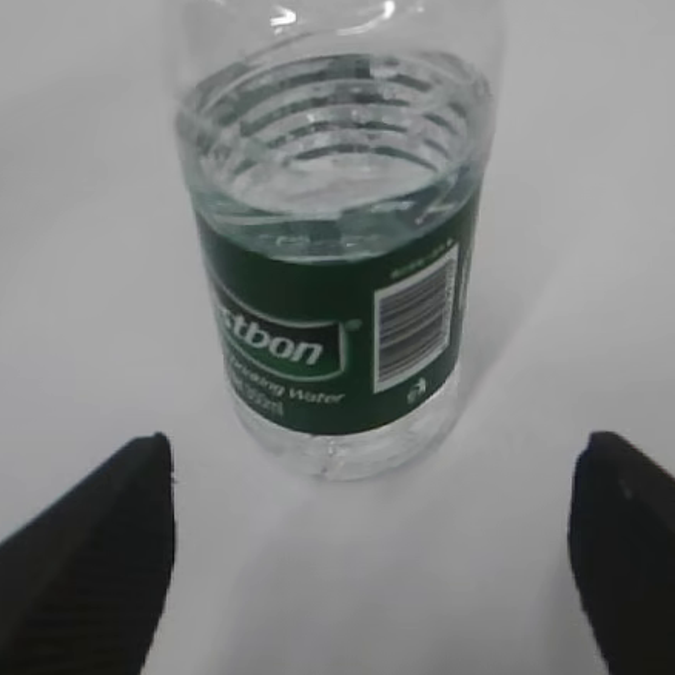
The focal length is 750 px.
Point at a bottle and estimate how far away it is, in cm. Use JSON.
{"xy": [382, 136], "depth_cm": 12.3}
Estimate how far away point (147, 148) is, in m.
0.289
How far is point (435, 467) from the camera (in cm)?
19.0
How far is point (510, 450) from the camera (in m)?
0.193
